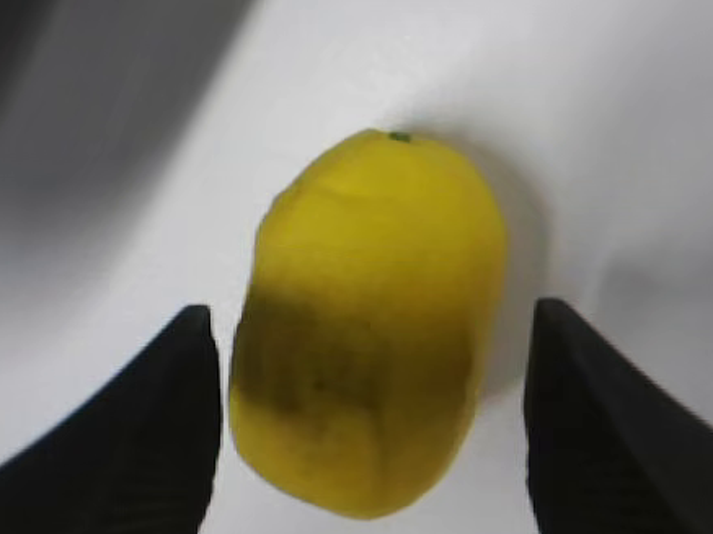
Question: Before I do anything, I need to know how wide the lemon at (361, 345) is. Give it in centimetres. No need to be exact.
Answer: 4 cm

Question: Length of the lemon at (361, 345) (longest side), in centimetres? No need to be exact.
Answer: 6 cm

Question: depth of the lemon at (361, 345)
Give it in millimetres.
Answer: 111 mm

